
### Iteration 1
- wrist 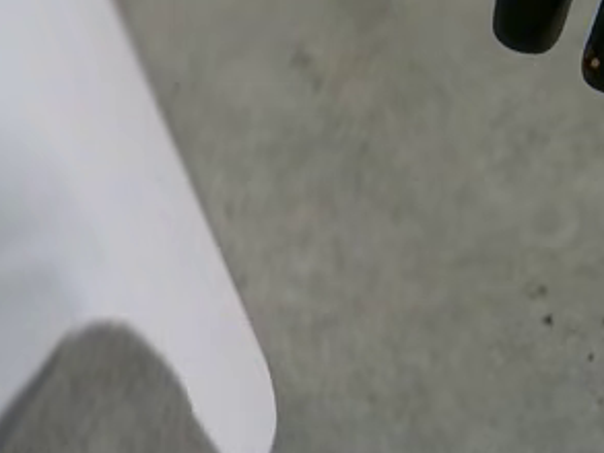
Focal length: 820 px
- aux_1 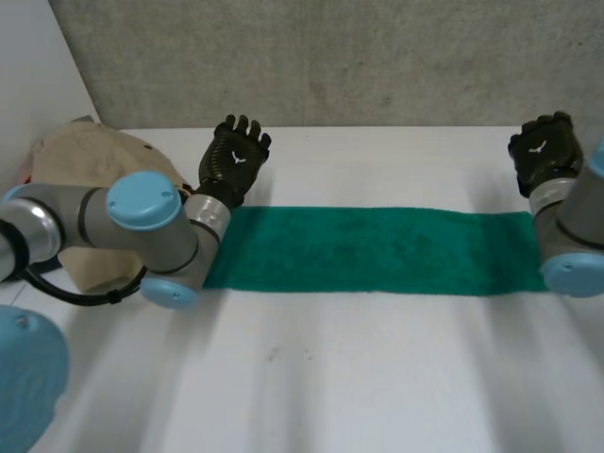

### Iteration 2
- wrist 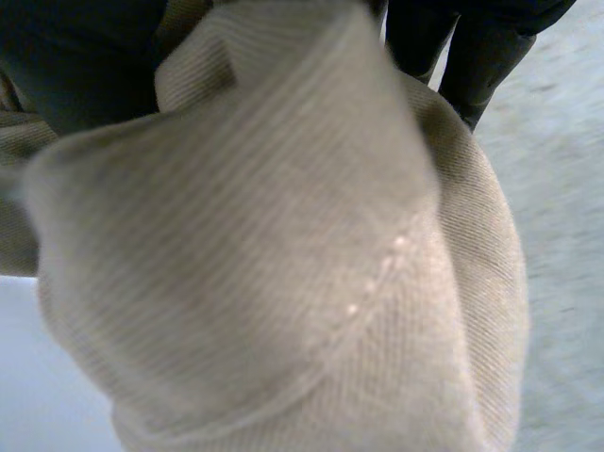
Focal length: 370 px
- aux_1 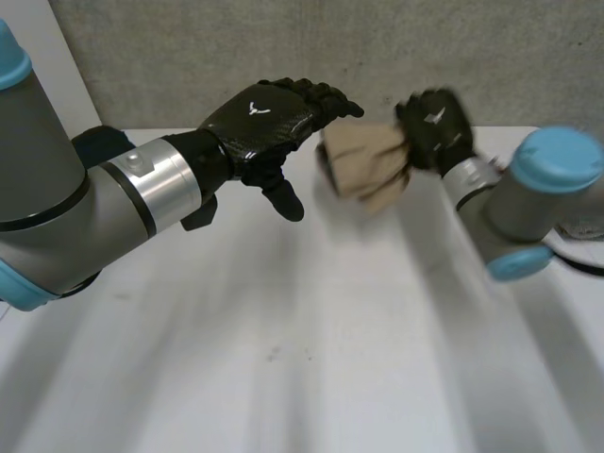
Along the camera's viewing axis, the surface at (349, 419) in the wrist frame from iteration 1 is 63 centimeters out.

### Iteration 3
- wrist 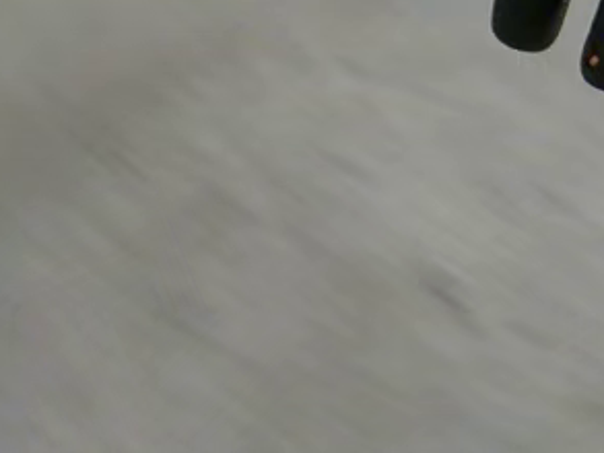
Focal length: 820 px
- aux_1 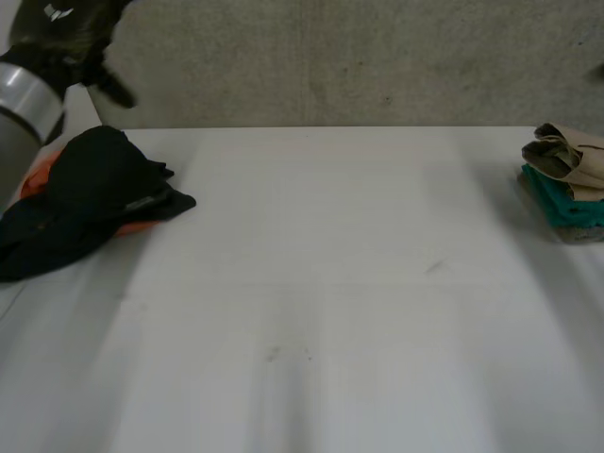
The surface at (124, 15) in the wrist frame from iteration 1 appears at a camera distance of 56 centimeters.
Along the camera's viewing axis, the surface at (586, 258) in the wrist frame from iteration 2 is 44 centimeters out.
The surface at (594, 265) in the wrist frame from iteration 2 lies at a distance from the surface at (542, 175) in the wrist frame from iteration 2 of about 12 centimeters.
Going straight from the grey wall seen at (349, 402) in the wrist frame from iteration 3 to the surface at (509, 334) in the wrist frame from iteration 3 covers 13 centimeters.
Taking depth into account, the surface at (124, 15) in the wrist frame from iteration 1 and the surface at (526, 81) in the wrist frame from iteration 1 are 27 centimeters apart.
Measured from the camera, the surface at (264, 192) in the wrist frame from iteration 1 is 58 centimeters away.
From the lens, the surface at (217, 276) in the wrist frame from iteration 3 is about 62 centimeters away.
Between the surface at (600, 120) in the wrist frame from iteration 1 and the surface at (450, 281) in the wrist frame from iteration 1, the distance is 15 centimeters.
